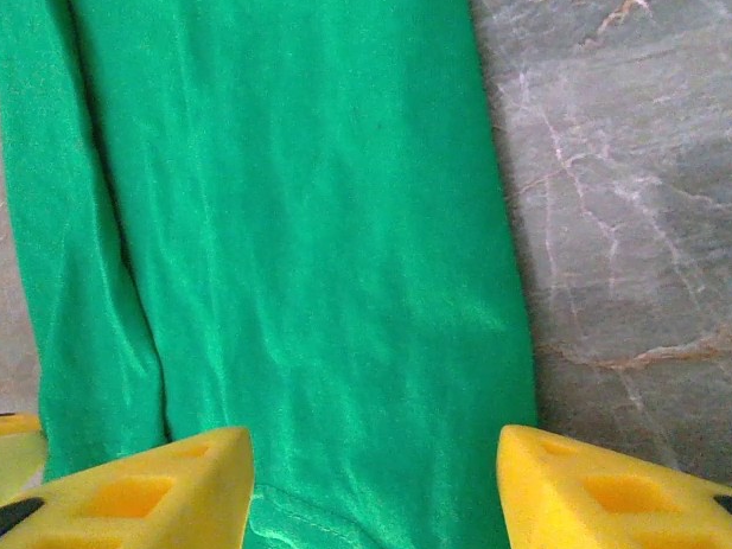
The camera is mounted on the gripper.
**How far back from the lens is point (x=454, y=426)?
A: 20 centimetres B: 11 centimetres**
B: 11 centimetres

**What's the distance between point (x=319, y=116) and point (x=585, y=490)?
A: 15 centimetres B: 34 centimetres C: 10 centimetres D: 23 centimetres**
C: 10 centimetres

**Guess how far point (x=356, y=446) is from the lens.
A: 6 centimetres B: 13 centimetres**
B: 13 centimetres

**From the camera's point of view, is point (x=195, y=88) more than 11 centimetres away?
A: No B: Yes**
B: Yes

**closer one? point (x=233, y=355) / point (x=585, y=490)
A: point (x=233, y=355) B: point (x=585, y=490)**
B: point (x=585, y=490)

**What's the distance from my viewpoint to point (x=634, y=288)?
A: 9 centimetres B: 2 centimetres C: 18 centimetres D: 4 centimetres**
A: 9 centimetres

**Estimate the distance between the camera and point (x=319, y=116).
A: 1 centimetre B: 3 centimetres C: 13 centimetres D: 6 centimetres**
C: 13 centimetres

**How much distance lies between point (x=634, y=288) and point (x=454, y=426), point to point?
A: 3 centimetres B: 5 centimetres C: 10 centimetres**
B: 5 centimetres

